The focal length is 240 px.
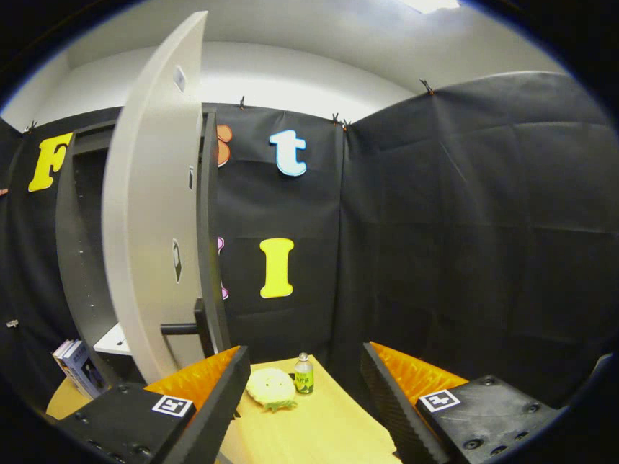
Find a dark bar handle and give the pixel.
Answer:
(192, 328)

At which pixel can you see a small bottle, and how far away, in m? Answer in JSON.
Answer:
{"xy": [304, 373], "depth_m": 0.650}

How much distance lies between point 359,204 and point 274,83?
3.211 ft

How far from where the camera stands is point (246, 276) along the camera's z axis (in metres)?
1.033

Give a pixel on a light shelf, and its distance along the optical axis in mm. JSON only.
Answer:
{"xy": [116, 340], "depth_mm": 394}

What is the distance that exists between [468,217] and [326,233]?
724mm

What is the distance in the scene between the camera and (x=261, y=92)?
110.7 centimetres

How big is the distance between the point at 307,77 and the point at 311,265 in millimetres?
1382

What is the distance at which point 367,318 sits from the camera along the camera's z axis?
105.7 centimetres

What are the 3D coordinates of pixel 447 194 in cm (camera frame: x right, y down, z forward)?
(49.1, -16.3, 73.2)

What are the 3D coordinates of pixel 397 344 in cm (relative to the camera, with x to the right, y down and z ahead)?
(38.7, 55.2, 86.4)

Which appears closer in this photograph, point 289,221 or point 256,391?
point 256,391

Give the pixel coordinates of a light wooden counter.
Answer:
(314, 426)

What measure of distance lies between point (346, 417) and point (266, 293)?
2.394ft

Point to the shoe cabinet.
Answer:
(80, 268)

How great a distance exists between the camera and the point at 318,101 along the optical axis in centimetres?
127.0

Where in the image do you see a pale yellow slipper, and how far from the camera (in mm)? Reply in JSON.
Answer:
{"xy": [271, 388], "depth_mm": 596}

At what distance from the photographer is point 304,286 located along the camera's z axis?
1.166 meters

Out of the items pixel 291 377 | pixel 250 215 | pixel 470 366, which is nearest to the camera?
pixel 470 366

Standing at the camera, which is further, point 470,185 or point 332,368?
point 332,368

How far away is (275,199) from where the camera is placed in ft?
3.614

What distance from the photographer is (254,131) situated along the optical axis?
1.053m

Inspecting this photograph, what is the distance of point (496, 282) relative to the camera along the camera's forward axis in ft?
1.794
